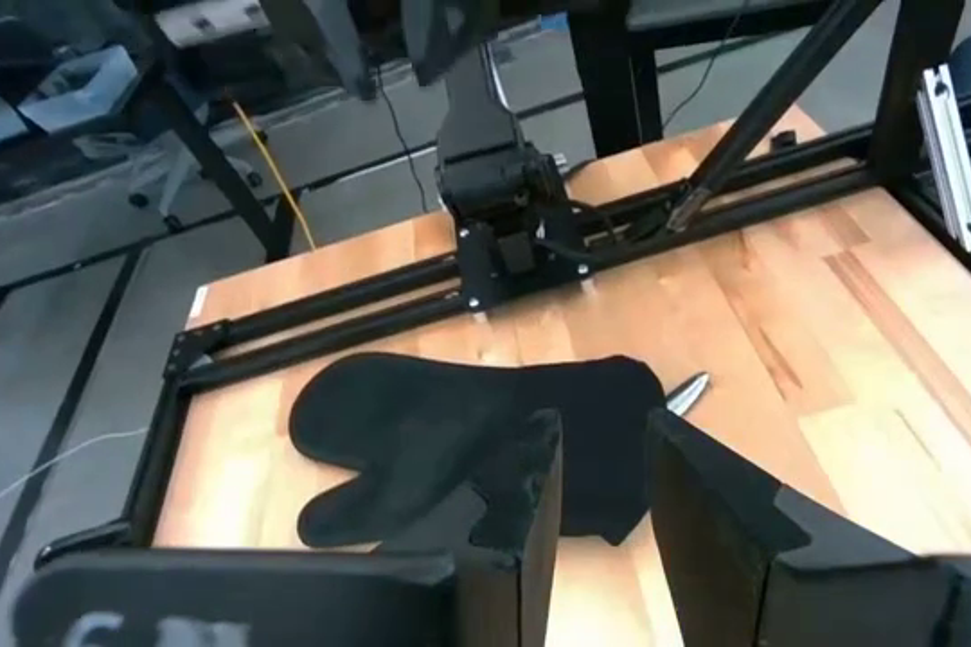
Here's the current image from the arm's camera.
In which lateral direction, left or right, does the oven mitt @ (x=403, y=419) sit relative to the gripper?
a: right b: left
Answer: b: left
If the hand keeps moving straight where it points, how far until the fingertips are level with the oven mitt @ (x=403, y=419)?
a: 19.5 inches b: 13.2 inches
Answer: b: 13.2 inches
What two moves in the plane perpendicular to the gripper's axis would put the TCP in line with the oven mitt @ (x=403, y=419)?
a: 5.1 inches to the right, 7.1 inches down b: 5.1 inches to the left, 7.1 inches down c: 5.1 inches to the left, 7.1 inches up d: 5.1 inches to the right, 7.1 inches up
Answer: b: 5.1 inches to the left, 7.1 inches down
